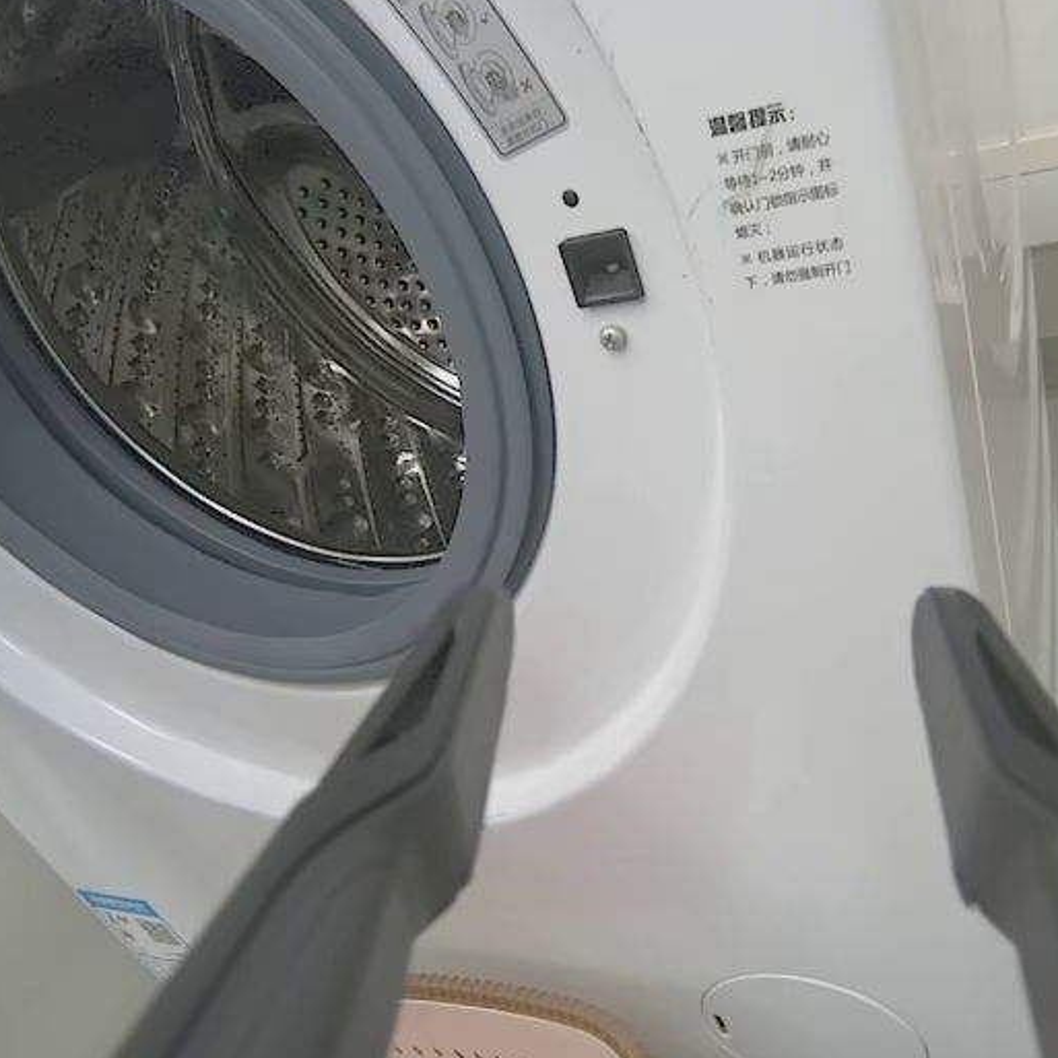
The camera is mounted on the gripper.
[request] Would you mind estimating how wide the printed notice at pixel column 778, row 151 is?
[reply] 29 mm
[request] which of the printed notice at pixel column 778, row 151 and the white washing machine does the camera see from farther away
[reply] the white washing machine
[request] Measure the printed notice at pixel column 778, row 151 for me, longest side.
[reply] 45 mm
